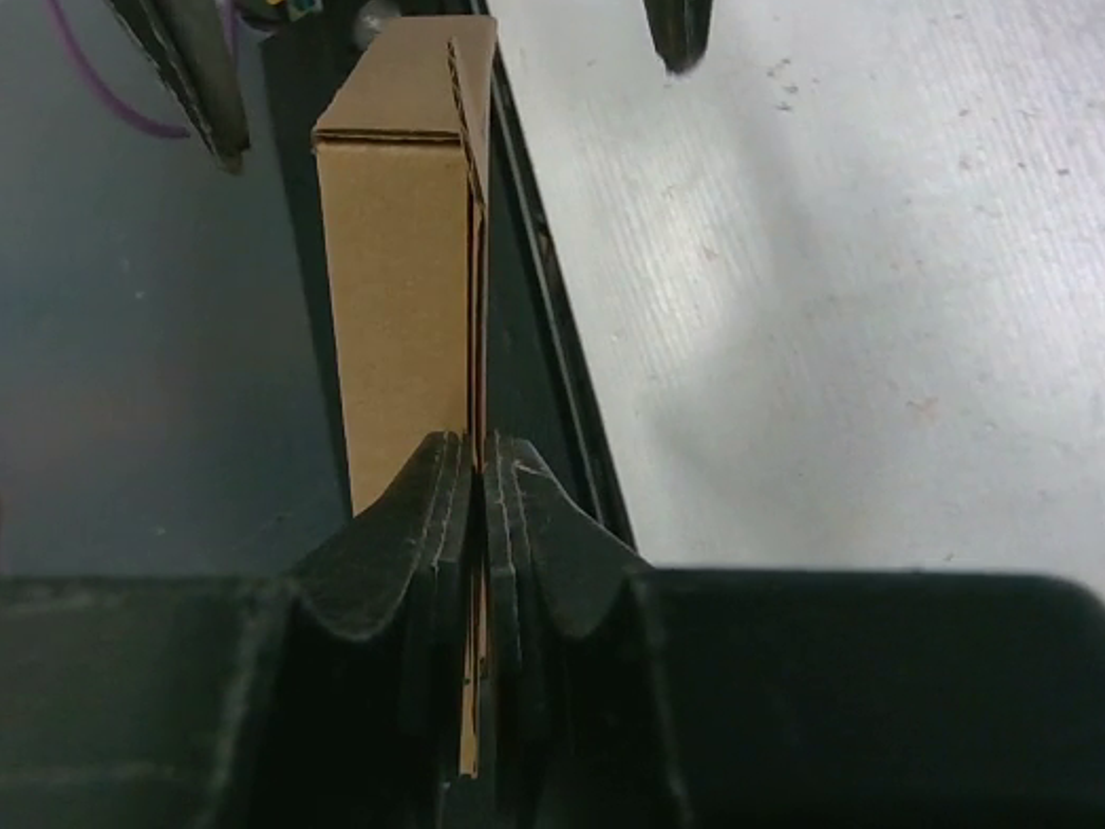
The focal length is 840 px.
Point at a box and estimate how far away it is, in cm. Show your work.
Pixel: (398, 140)
Opposite edges: (328, 261), (485, 266)
Size in pixels = sqrt((485 - 328)**2 + (266 - 261)**2) = 157 px
Actual size ~ 2.6 cm
Distance from the camera = focal length * actual size / size in pixels = 840 * 2.6 / 157 = 13.9 cm
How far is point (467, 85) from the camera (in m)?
0.149
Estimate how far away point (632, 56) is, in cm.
37.7
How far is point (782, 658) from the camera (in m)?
0.030
